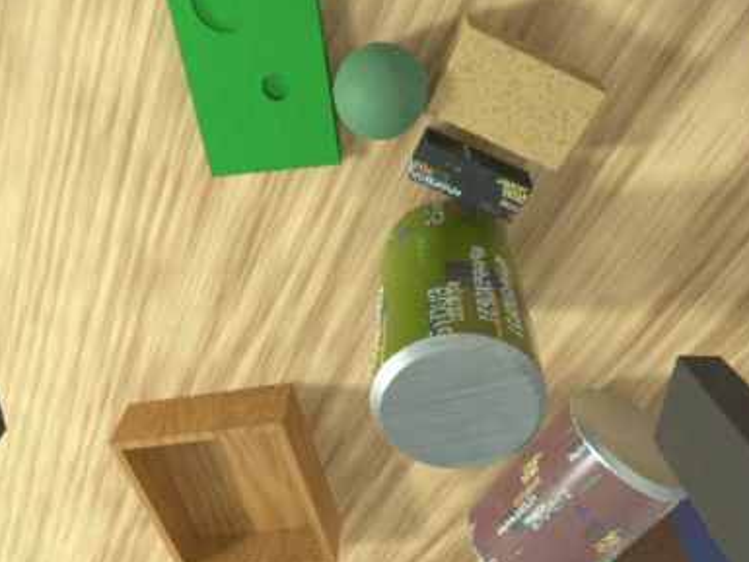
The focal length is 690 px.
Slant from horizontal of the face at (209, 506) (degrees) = 0 deg
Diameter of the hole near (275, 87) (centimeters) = 1.2 centimetres
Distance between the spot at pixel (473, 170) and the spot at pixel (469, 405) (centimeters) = 11.3 centimetres
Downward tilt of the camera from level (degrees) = 60 deg
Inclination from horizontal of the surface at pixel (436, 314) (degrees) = 90 deg
